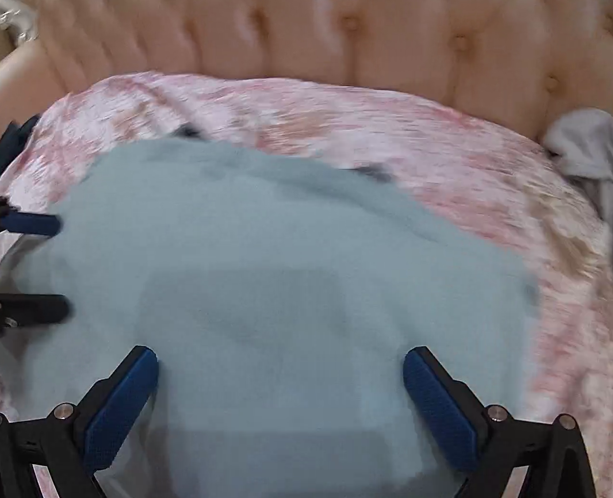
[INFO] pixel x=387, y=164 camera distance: 20 cm.
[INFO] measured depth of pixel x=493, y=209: 17 cm.
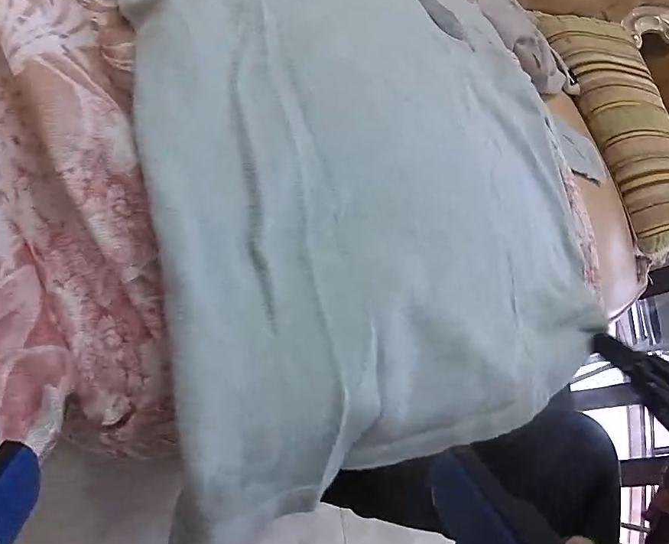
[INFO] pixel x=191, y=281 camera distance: 14 cm.
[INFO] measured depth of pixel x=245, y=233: 16 cm.
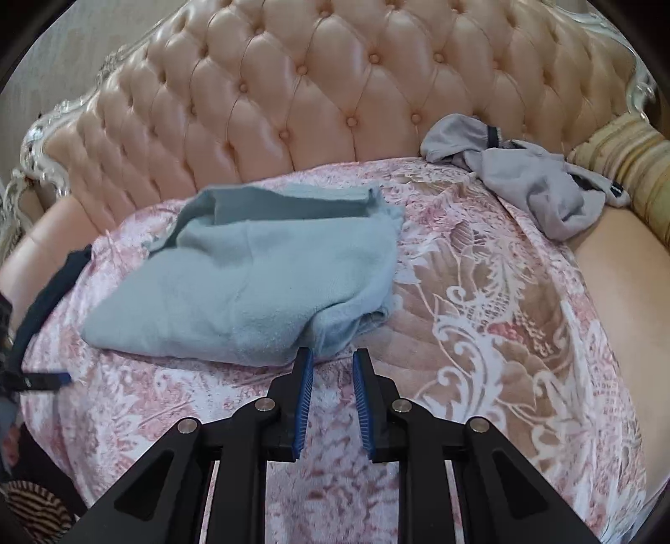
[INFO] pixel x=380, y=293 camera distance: 14 cm.
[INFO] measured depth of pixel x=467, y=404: 11 cm.
